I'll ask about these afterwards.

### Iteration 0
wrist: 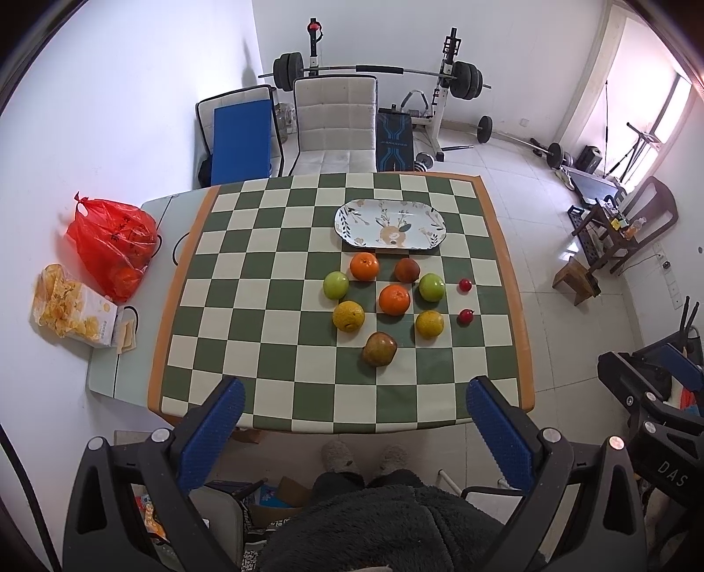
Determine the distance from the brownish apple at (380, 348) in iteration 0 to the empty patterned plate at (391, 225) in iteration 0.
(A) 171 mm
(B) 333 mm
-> B

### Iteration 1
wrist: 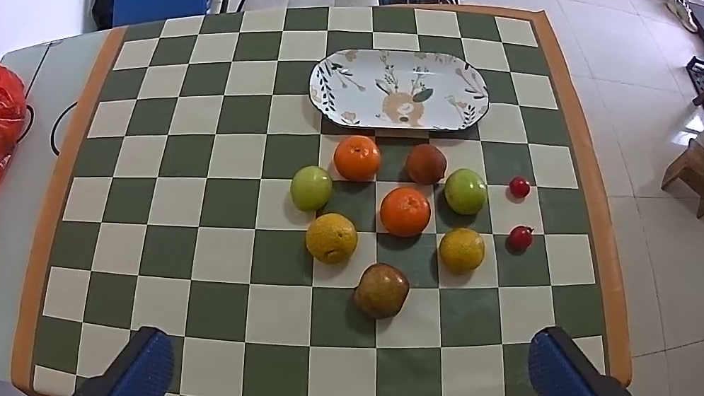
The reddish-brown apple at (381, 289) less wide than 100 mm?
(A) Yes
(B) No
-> A
